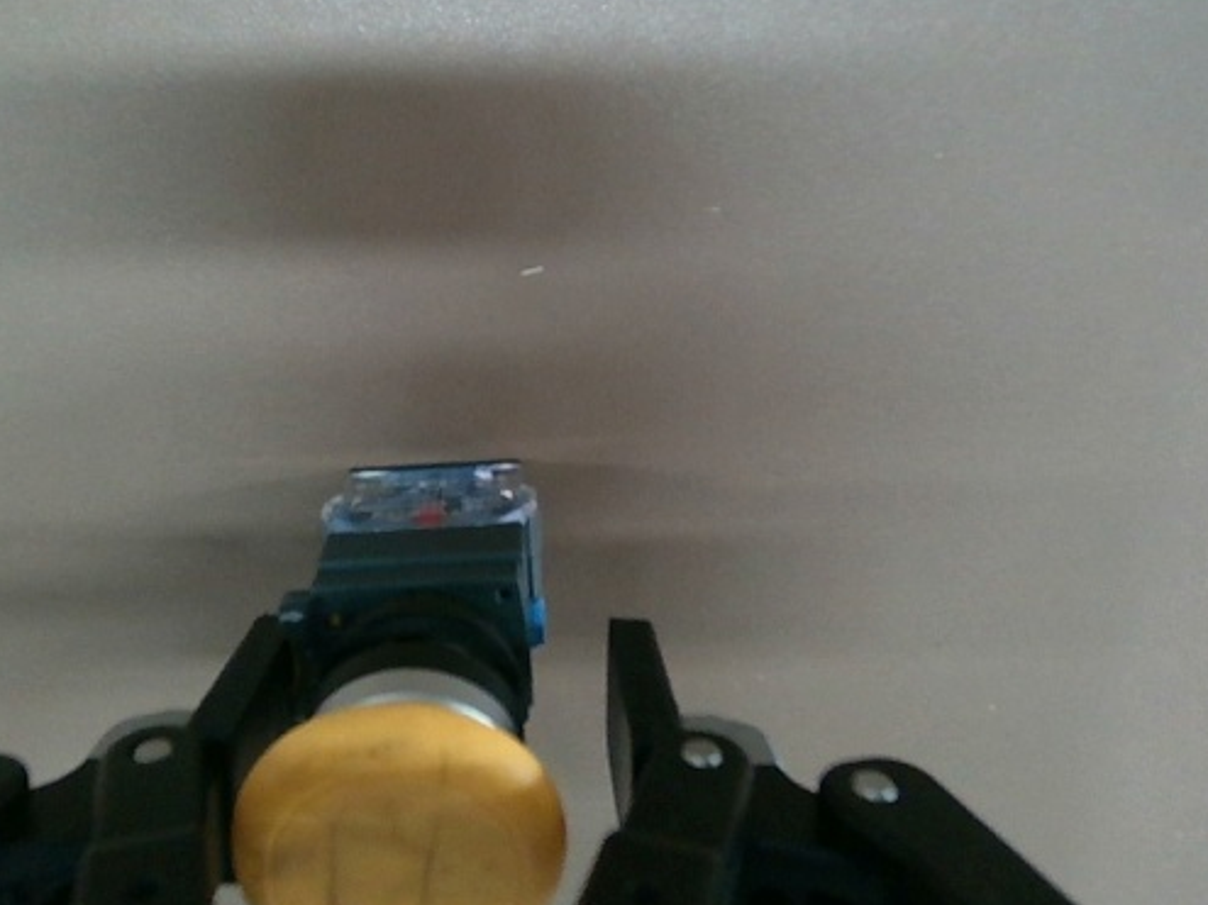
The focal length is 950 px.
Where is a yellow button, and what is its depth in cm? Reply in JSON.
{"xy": [401, 813], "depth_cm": 10.3}
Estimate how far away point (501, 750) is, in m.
0.107
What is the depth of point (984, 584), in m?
0.188
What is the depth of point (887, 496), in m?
0.182
